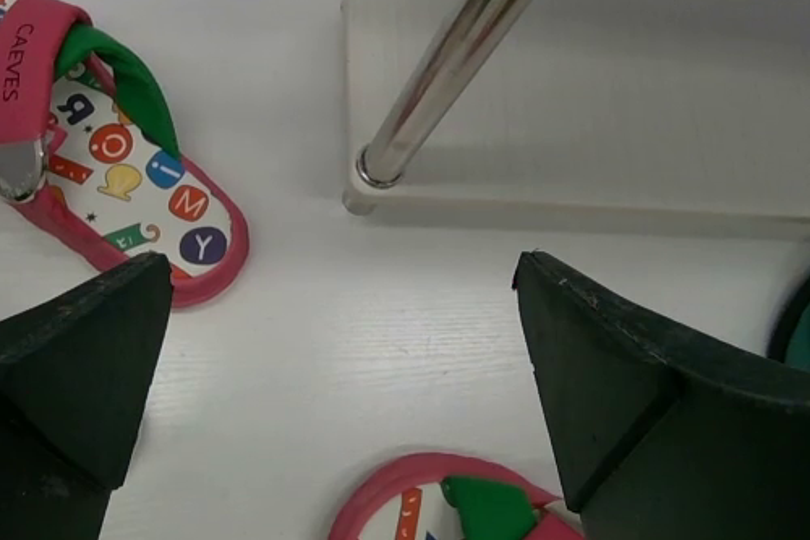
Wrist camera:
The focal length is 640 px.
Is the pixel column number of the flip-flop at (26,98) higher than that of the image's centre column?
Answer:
no
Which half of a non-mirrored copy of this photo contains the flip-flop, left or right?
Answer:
left
